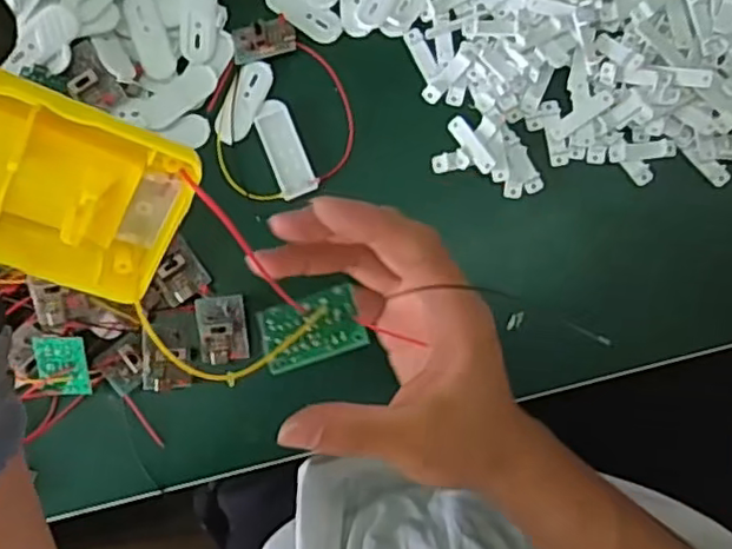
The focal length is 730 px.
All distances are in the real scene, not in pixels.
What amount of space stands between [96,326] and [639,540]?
30.2 cm

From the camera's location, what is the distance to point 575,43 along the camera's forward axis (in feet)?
1.290

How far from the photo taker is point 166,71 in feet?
1.377

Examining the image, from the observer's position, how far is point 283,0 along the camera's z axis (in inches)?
16.47

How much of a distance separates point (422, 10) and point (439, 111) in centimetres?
5.8

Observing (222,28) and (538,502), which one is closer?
(538,502)

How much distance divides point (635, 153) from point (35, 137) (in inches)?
12.58

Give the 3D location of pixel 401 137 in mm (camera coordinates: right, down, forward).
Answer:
(20, -77, 411)

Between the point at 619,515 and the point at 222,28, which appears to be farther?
the point at 222,28

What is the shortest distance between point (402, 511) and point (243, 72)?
0.315m

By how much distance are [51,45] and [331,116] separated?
150 mm

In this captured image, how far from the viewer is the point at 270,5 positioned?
0.418 metres

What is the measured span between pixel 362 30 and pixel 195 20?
94mm

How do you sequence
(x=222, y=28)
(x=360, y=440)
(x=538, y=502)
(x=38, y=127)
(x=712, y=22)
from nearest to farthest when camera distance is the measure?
(x=38, y=127) < (x=360, y=440) < (x=538, y=502) < (x=712, y=22) < (x=222, y=28)

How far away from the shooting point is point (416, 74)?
0.411 metres

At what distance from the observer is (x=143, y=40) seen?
416mm

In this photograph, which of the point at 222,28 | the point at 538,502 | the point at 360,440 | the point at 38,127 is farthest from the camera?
the point at 222,28

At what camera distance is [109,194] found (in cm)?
17.4

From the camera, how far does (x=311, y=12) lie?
41.8cm

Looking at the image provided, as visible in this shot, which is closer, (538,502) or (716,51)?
(538,502)

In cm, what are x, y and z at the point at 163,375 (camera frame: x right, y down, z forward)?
(-11.0, 5.5, 40.3)

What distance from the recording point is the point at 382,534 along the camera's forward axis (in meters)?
0.507

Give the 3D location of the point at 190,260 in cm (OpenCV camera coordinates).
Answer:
(-9.8, -0.8, 41.4)
